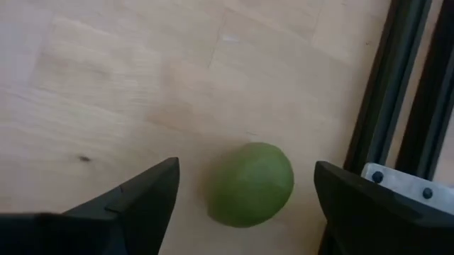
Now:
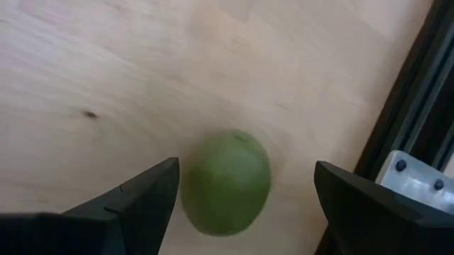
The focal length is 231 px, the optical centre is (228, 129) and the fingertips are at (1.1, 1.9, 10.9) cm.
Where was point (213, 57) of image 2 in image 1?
[187, 100]
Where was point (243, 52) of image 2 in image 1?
[212, 92]
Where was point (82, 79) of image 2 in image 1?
[76, 131]
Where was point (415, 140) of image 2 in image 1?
[391, 151]
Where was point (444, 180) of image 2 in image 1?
[433, 188]
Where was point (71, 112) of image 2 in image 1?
[67, 158]
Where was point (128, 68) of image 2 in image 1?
[115, 118]
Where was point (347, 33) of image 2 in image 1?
[306, 62]
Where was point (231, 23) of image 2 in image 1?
[197, 70]
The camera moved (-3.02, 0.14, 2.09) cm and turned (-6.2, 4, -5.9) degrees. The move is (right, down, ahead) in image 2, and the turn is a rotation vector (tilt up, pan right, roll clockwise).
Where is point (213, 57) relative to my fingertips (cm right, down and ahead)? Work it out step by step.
Match in image 1: (187, 100)
Lens distortion: small
With the camera's turn undone = (187, 100) rotated by (6.2, -4, 5.9) degrees = (174, 68)
Shift in x = 174 − 213 = -39 px
Pixels from centre = 174 − 228 = -54 px
Depth = (focal length × move right − pixels from centre × move ahead) / shift = (231 × (-3.02) − (-54) × 2.09) / (-39) = (-697.62 − (-112.86)) / (-39) = -584.76 / (-39) = 15.0 cm
Right of the camera = (x − centre x) × depth / focal length = (213 − 228) × 15.0 / 231 = -1.0 cm
Down from the camera = (y − centre y) × depth / focal length = (57 − 129) × 15.0 / 231 = -4.7 cm
Offset = (right, down, depth) − fingertips = (-1.0, -4.7, 15.0) − (1.1, 1.9, 10.9) = (-2.1, -6.6, 4.1) cm
Is that point where the fingertips would close? no
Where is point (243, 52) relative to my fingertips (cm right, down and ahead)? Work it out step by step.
Match in image 1: (212, 92)
Lens distortion: small
With the camera's turn undone = (212, 92) rotated by (6.2, -4, 5.9) degrees = (200, 63)
Shift in x = 200 − 243 = -43 px
Pixels from centre = 200 − 228 = -28 px
Depth = (focal length × move right − pixels from centre × move ahead) / shift = (231 × (-3.02) − (-28) × 2.09) / (-43) = (-697.62 − (-58.52)) / (-43) = -639.1 / (-43) = 14.9 cm
Right of the camera = (x − centre x) × depth / focal length = (243 − 228) × 14.9 / 231 = 1.0 cm
Down from the camera = (y − centre y) × depth / focal length = (52 − 129) × 14.9 / 231 = -5.0 cm
Offset = (right, down, depth) − fingertips = (1.0, -5.0, 14.9) − (1.1, 1.9, 10.9) = (-0.1, -6.9, 4.0) cm
Is that point where the fingertips would close? no
